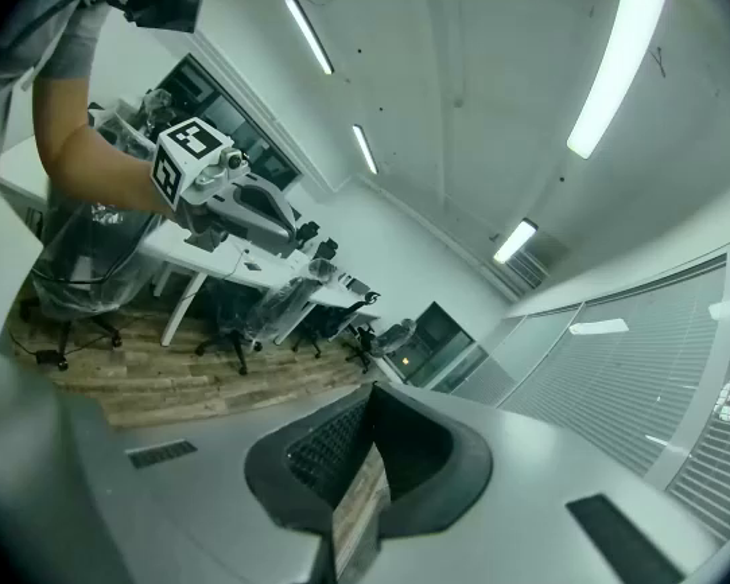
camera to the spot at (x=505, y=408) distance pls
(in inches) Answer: It's about 46.7 in away.
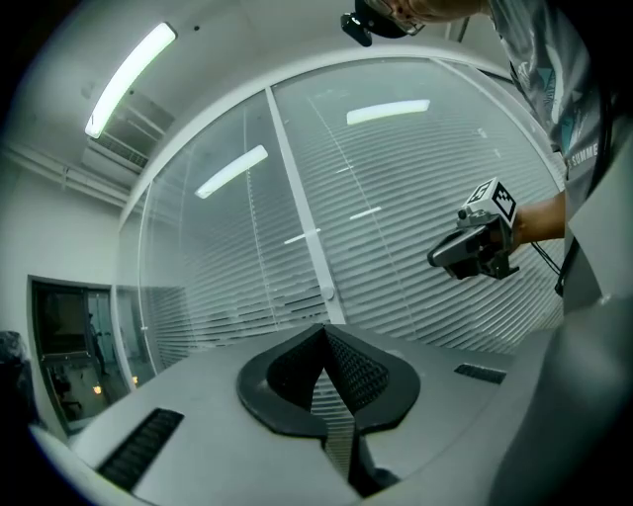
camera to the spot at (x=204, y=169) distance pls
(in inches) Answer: It's about 23.6 in away.
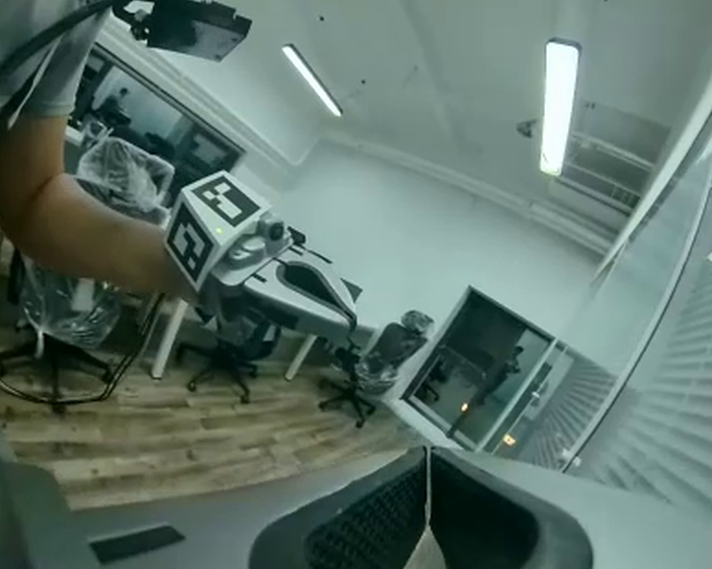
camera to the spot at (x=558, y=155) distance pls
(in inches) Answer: It's about 67.8 in away.
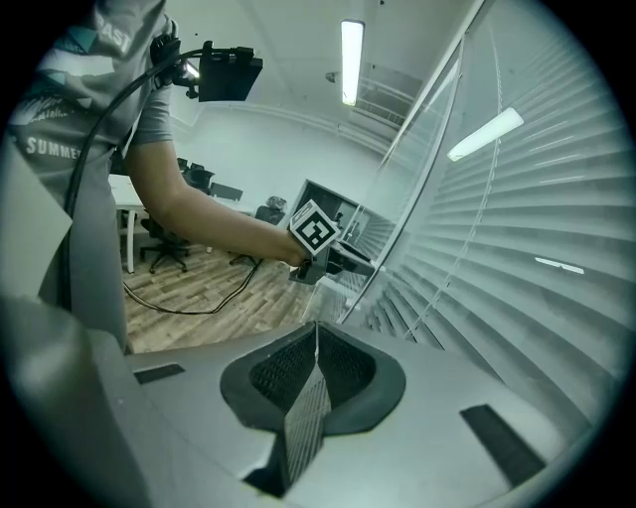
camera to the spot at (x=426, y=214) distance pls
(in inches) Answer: It's about 11.0 in away.
